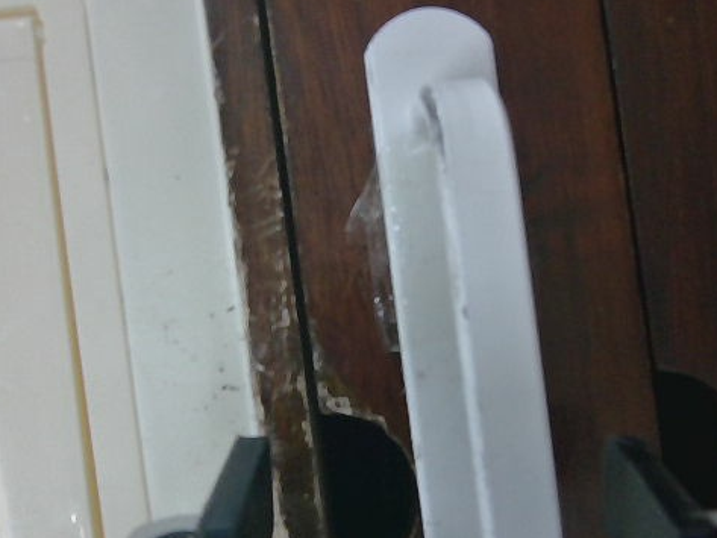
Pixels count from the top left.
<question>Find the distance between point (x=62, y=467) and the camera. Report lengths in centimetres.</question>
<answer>Around 16.7 centimetres.</answer>
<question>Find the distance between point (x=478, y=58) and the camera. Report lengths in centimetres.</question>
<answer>Around 16.0 centimetres.</answer>
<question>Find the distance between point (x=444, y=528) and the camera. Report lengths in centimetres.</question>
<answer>Around 15.5 centimetres.</answer>
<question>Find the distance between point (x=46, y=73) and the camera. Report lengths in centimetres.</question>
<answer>Around 17.0 centimetres.</answer>
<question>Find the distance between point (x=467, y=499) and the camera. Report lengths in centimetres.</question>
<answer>Around 15.5 centimetres.</answer>
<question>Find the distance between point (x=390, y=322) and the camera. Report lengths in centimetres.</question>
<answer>Around 16.2 centimetres.</answer>
